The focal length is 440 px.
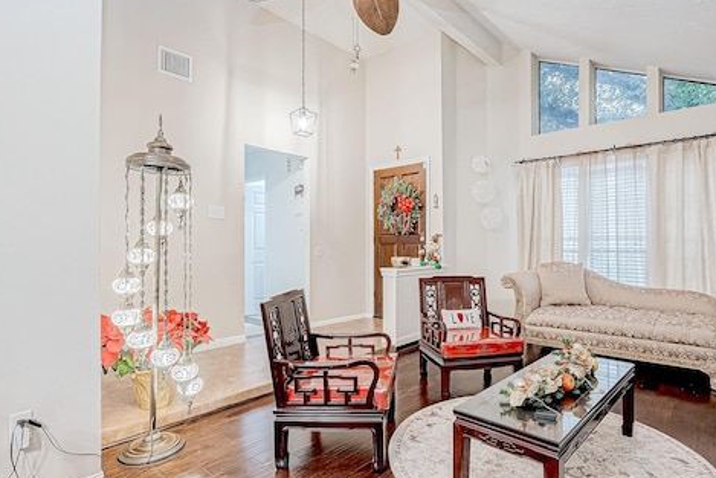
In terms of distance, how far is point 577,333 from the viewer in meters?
4.08

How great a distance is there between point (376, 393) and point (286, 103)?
3926mm

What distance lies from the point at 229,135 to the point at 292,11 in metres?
1.68

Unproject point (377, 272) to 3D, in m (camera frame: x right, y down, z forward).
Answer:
(0.30, 0.46, 6.18)

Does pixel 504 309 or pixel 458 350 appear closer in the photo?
pixel 458 350

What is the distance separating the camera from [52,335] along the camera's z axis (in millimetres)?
2215

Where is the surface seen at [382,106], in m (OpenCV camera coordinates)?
(0.36, -1.87, 6.03)

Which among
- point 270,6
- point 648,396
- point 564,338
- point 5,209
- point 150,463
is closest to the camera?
point 5,209

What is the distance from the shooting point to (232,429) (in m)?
3.03

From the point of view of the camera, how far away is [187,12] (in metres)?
4.43

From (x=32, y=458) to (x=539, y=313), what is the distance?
157 inches

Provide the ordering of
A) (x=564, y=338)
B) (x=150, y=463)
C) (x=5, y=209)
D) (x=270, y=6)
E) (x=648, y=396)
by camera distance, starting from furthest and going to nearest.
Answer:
(x=270, y=6), (x=564, y=338), (x=648, y=396), (x=150, y=463), (x=5, y=209)

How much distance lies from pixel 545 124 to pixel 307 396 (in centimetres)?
464

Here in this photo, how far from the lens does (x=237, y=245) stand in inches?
195

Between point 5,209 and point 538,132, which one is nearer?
point 5,209

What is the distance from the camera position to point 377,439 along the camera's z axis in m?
2.42

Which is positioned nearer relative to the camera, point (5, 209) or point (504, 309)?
point (5, 209)

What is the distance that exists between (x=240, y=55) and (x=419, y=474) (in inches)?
175

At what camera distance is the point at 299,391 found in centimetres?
250

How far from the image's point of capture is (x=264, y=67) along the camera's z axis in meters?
5.11

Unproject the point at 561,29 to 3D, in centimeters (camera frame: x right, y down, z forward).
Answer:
(201, -207, 405)

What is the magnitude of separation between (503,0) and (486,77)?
211 cm

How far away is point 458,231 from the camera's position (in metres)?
5.53
